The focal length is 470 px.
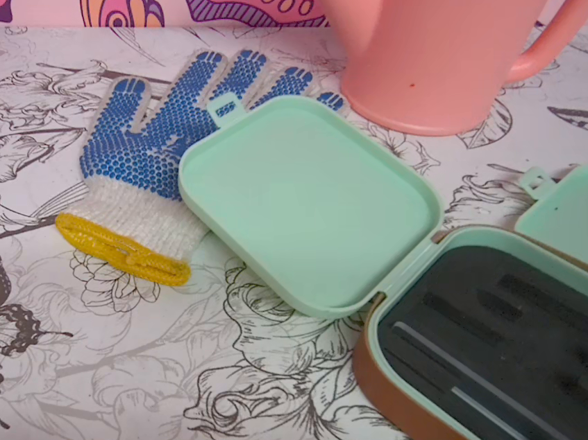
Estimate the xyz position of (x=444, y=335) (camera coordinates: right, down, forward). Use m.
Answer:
(0.057, 0.045, 0.210)

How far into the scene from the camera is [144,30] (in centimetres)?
39.6

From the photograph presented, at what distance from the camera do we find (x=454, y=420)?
178 mm

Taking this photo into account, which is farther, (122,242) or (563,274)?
(563,274)

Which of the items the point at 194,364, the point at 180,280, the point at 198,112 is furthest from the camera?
the point at 198,112

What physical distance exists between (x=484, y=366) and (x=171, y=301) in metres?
0.13

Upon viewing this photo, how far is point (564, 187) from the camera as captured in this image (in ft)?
1.02

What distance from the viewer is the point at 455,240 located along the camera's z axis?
0.24 metres

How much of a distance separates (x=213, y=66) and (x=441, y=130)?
0.514 ft

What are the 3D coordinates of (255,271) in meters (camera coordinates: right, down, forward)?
(-0.018, 0.022, 0.209)

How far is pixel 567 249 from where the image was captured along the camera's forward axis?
0.900ft

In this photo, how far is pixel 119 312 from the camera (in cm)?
19.8

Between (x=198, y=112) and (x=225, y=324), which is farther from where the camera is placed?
(x=198, y=112)

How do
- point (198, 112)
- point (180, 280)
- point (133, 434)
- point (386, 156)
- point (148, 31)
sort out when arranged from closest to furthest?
point (133, 434) < point (180, 280) < point (386, 156) < point (198, 112) < point (148, 31)

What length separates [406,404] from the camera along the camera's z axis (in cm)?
18.3

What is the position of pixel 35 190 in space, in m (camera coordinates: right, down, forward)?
(-0.146, -0.018, 0.241)

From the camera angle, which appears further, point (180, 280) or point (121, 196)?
point (121, 196)

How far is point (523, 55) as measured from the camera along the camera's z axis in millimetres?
340

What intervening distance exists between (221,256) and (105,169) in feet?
0.28

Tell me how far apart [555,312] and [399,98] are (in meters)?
0.14

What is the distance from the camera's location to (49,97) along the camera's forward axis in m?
0.31

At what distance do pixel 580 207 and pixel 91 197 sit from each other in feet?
0.86

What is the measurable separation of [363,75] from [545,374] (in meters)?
0.19
